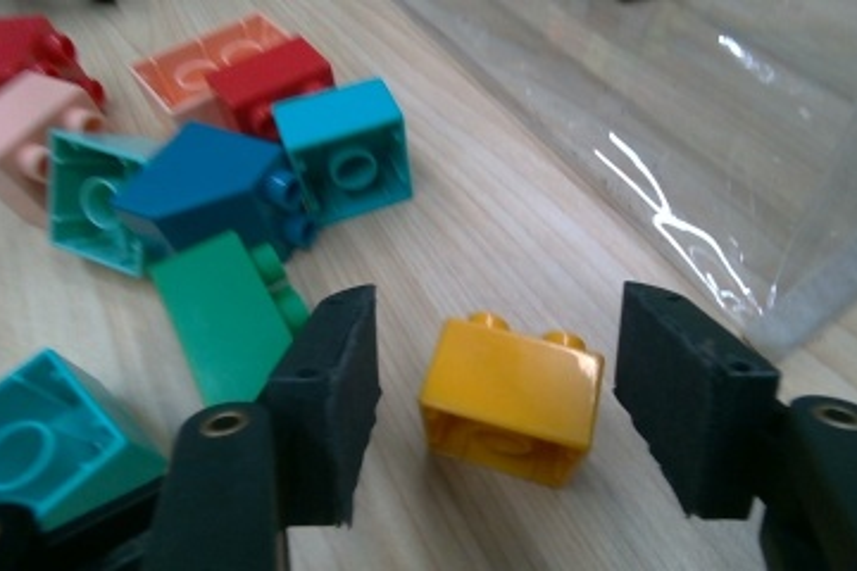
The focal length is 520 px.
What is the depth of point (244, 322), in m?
0.103
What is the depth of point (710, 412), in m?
0.066
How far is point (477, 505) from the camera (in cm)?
11.4
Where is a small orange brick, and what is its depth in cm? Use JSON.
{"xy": [513, 386], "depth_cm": 9.4}
